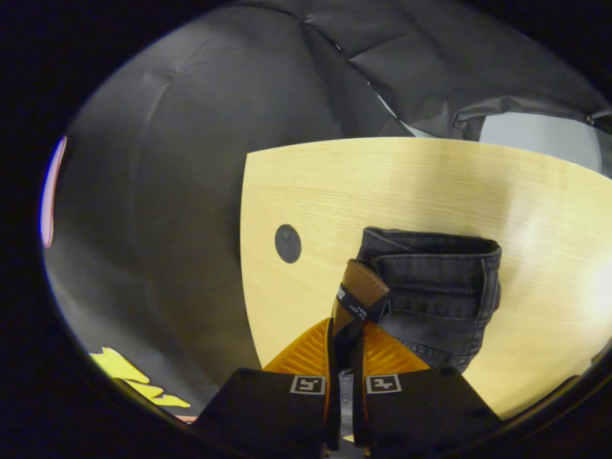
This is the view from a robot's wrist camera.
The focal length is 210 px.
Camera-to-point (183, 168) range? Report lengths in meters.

0.237 m

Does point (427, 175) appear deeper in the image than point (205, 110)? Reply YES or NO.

NO

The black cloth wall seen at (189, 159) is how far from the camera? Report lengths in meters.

0.238 m

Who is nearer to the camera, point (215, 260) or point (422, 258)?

point (422, 258)

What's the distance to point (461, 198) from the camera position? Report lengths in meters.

0.150 m

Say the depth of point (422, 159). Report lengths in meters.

0.171 m

